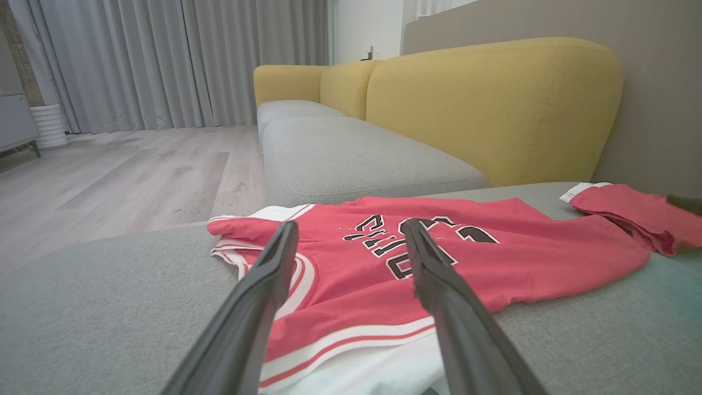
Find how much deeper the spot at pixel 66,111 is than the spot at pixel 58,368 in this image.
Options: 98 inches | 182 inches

98 inches

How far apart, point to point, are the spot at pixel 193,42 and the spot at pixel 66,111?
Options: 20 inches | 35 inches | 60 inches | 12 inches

60 inches

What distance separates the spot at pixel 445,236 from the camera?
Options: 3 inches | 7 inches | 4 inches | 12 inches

12 inches

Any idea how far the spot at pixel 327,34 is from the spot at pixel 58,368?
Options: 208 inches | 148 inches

148 inches

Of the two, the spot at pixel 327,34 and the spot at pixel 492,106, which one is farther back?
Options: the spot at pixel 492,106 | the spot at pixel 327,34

the spot at pixel 327,34

